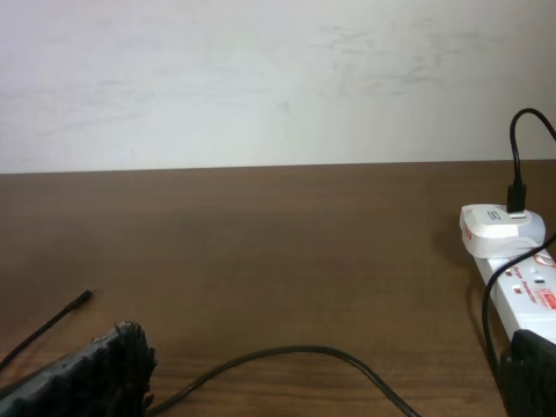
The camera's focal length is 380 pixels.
From the viewpoint of this photo, the white adapter near (540, 306) is 295mm away.
Seen from the wrist camera, the white adapter near (540, 306) is offset from the fingertips by 165mm right.
